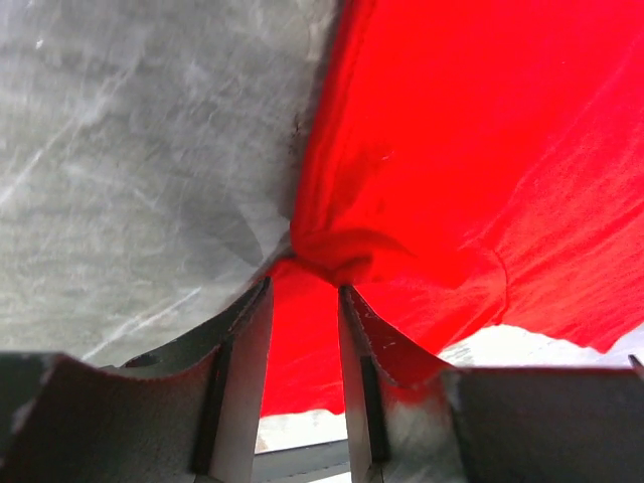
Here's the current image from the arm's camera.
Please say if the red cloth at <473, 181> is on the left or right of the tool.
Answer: right
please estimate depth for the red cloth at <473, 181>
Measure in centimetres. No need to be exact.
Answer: 15 cm
